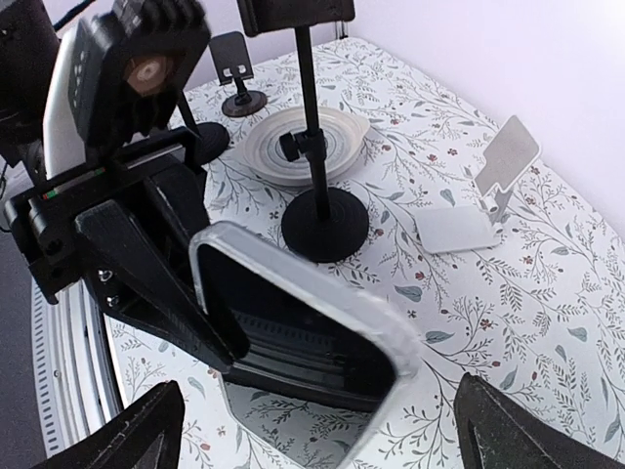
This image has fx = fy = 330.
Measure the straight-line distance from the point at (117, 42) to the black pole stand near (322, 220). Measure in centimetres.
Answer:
35.5
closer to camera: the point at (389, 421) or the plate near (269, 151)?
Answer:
point at (389, 421)
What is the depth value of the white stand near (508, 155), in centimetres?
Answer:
29.7
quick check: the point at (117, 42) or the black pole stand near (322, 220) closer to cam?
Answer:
point at (117, 42)
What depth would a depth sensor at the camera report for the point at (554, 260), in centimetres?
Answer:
36.1
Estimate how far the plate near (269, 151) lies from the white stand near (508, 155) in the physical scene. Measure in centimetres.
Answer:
35.2
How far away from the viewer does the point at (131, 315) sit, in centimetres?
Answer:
13.2
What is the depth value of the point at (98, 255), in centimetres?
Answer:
10.5
